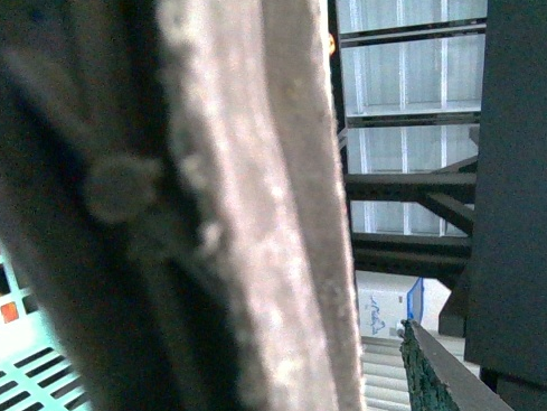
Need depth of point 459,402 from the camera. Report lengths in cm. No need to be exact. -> Around 7 cm.
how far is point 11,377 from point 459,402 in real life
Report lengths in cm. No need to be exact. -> I get 31 cm.
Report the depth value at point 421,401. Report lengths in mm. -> It's roughly 86 mm from the lens.
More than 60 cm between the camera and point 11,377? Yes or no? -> no
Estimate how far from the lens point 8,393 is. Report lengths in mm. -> 280 mm, roughly.
